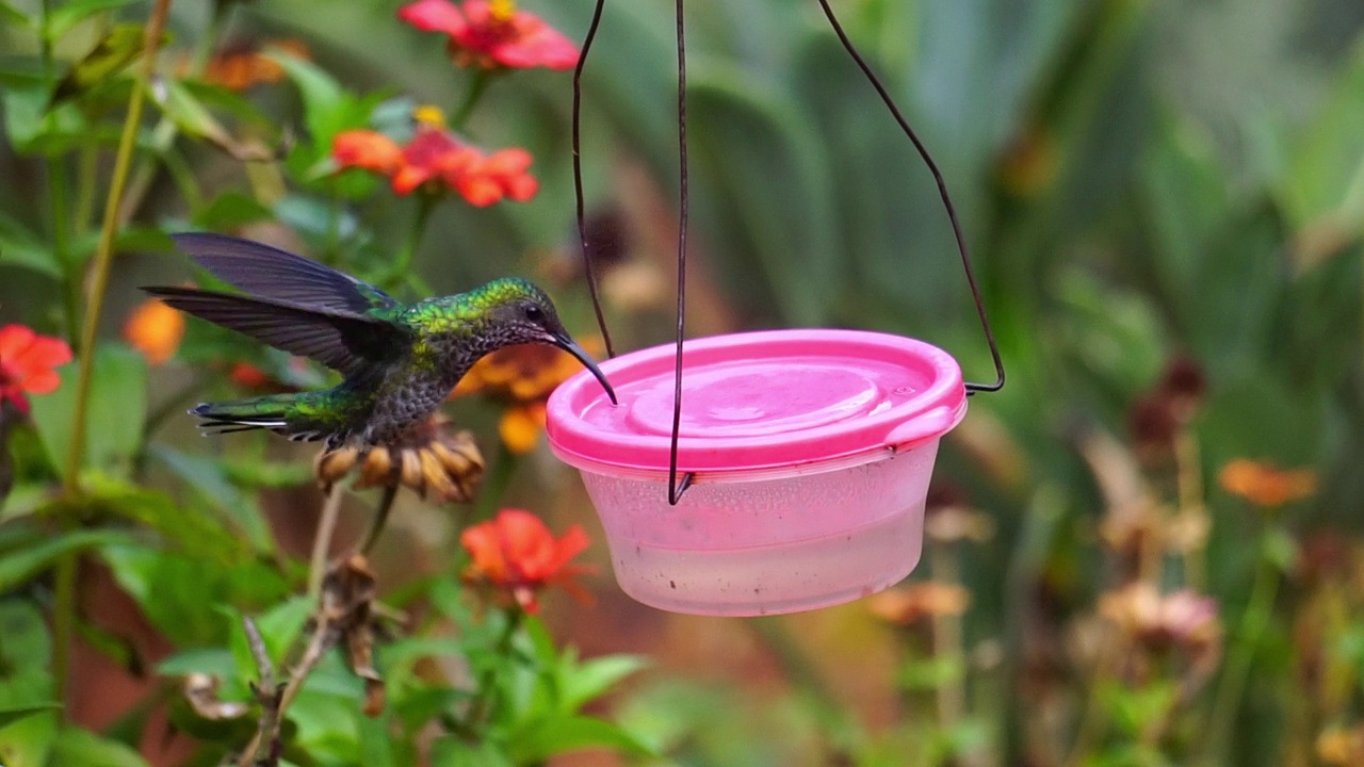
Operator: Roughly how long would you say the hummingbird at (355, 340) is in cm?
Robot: Tip to tip, the hummingbird at (355, 340) measures about 12.5 centimetres.
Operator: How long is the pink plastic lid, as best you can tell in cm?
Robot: The longest side of the pink plastic lid is approximately 11.4 centimetres.
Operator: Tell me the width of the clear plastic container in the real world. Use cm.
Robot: From the image, the width of the clear plastic container is estimated at 10.0 centimetres.
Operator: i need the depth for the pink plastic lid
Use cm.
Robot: The pink plastic lid lies at roughly 54.0 centimetres from the camera.
